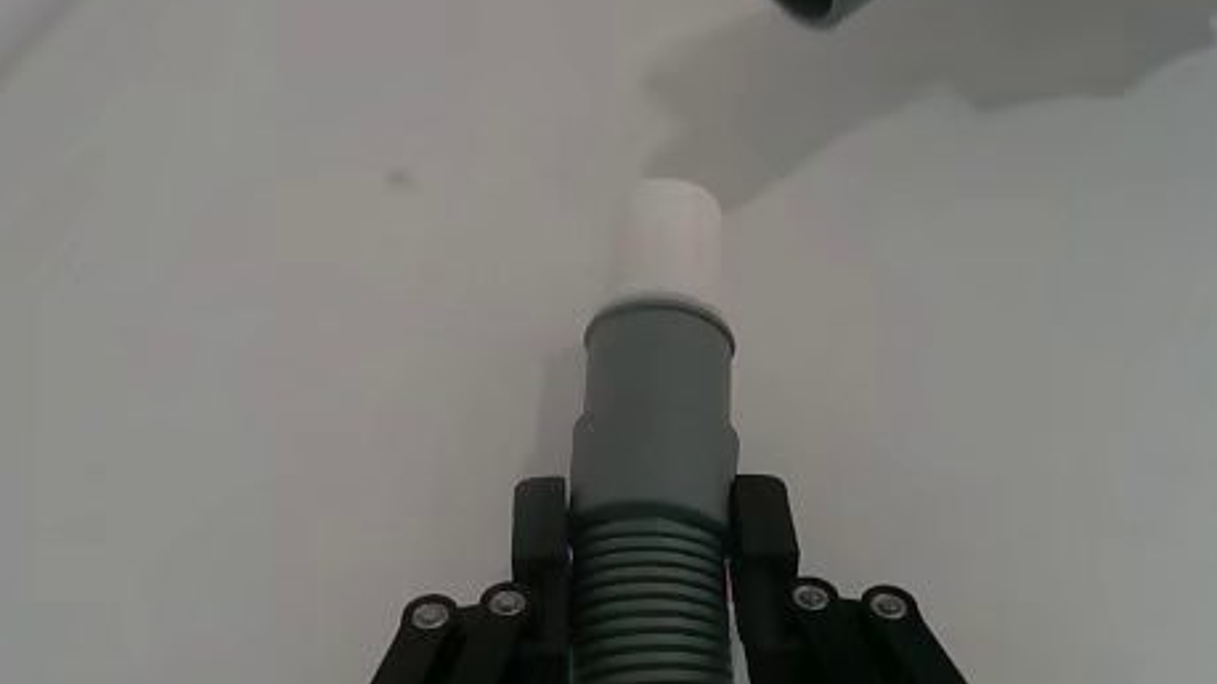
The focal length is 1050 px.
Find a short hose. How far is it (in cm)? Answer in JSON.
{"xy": [648, 613], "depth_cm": 14.2}
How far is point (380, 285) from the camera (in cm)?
21.4
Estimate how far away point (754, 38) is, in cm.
26.9
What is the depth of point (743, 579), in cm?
14.6
